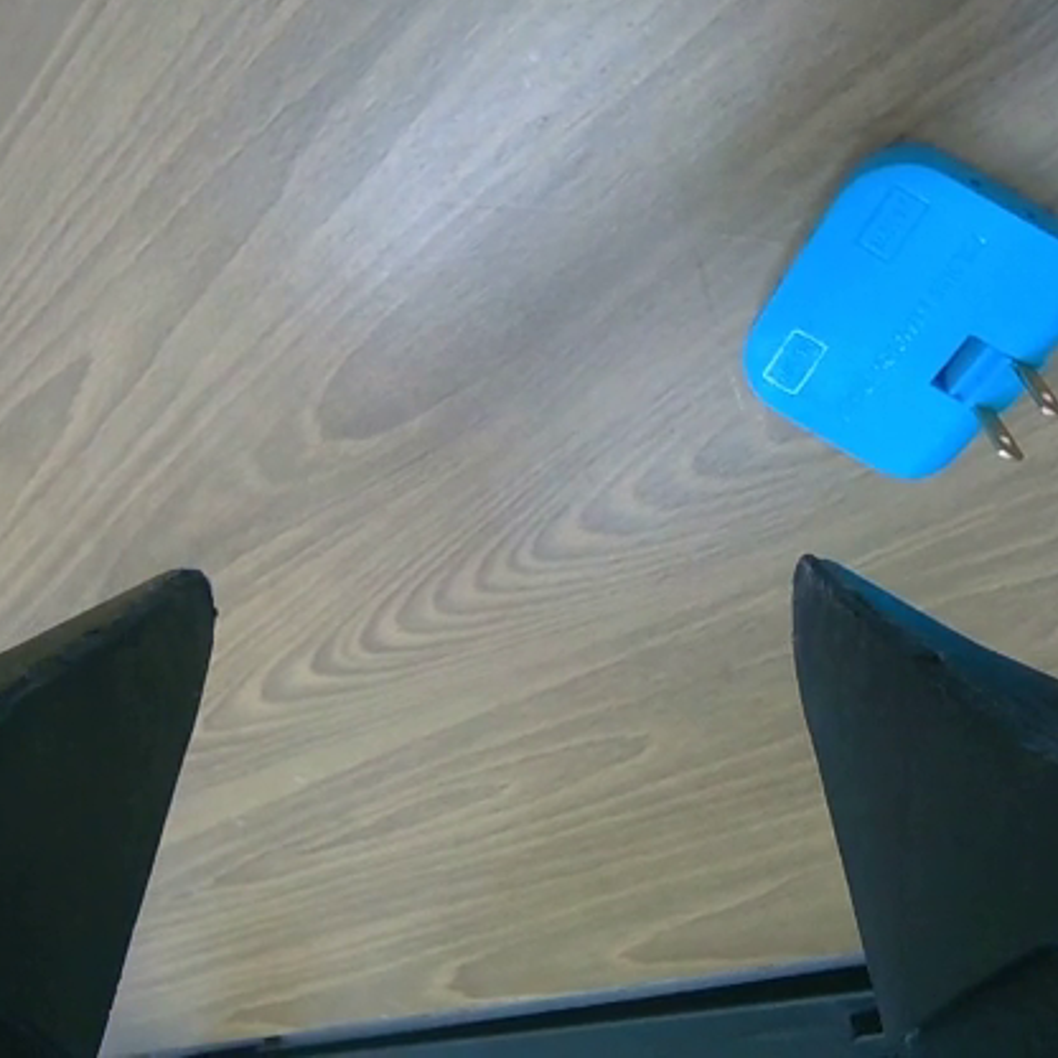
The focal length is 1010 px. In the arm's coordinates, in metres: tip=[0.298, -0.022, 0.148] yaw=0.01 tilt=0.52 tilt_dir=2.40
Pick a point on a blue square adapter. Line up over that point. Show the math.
Blue square adapter: pixel (909, 344)
Going straight down, the gripper lands at: (700, 302)
Offset right in the image ~ 0.049 m
Offset up in the image ~ 0.004 m
Image right, in the arm's axes = (cos(yaw), sin(yaw)) = (cos(0.01), sin(0.01)) = (1.000, 0.010)
Image up, in the arm's axes = (-sin(yaw), cos(yaw)) = (-0.010, 1.000)
Move = offset right * image right + offset up * image up = 0.049 * (1.000, 0.010) + 0.004 * (-0.010, 1.000) = (0.049, 0.004) m
Target = tip + move = (0.298, -0.022) + (0.049, 0.004) = (0.347, -0.018) m
Length of the move = sqrt(0.049**2 + 0.004**2) = 0.049 m
Lined up to begin with (within 0.02 m)? 0.049 >= 0.02, so no
